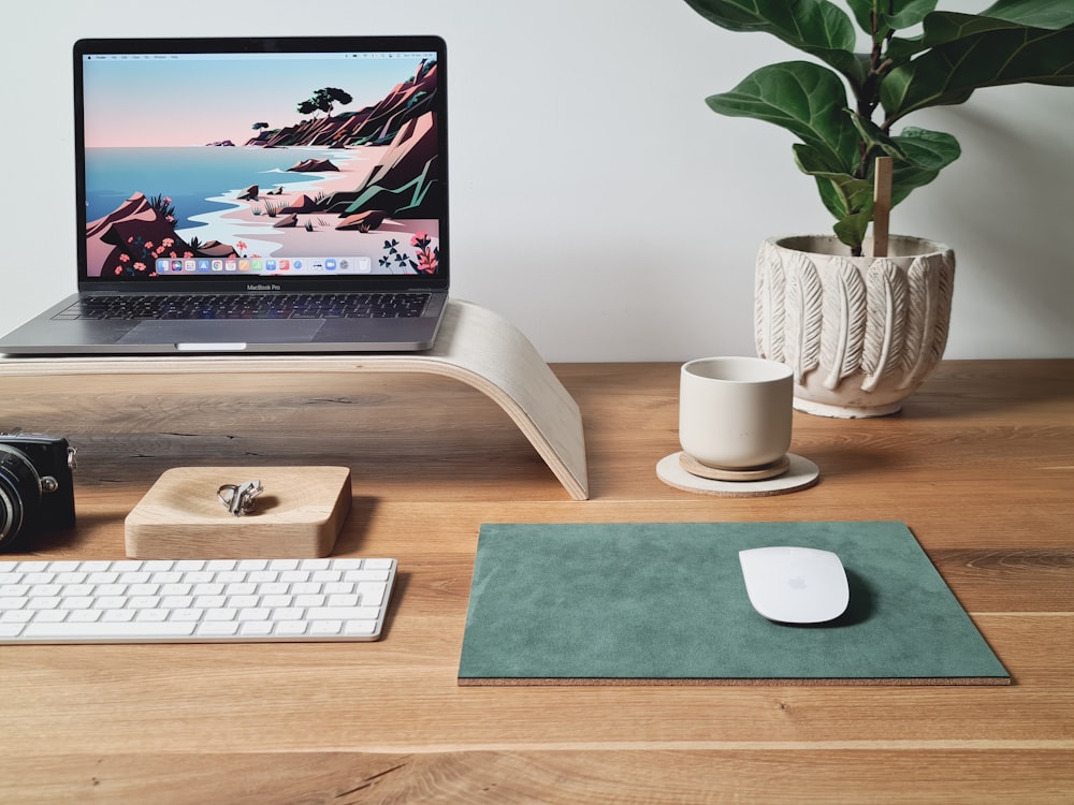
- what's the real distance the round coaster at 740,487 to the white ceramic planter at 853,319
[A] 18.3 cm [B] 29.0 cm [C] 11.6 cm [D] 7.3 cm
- A
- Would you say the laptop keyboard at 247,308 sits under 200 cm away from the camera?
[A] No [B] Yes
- B
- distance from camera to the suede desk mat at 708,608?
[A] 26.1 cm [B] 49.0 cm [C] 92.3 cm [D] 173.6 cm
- C
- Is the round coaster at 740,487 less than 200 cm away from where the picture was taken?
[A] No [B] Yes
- B
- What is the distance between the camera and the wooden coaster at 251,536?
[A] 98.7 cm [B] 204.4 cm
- A
